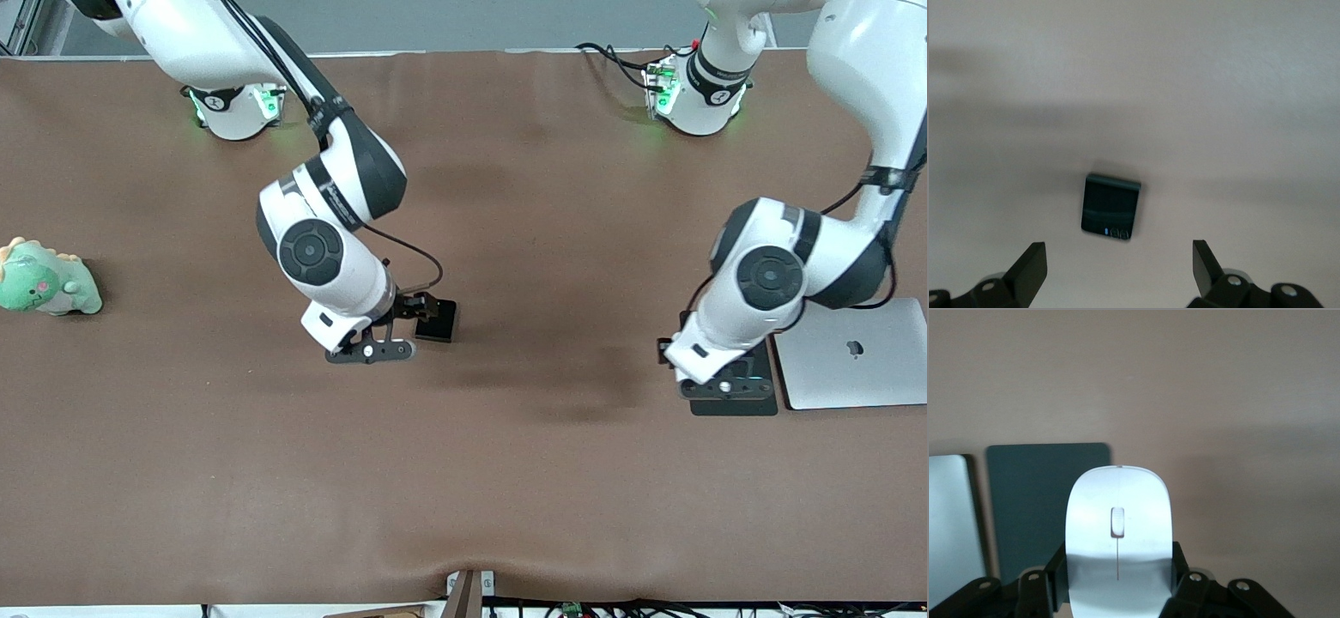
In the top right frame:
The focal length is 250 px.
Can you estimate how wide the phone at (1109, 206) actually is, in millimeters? 68 millimeters.
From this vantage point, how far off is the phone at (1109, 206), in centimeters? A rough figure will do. 32 centimeters.
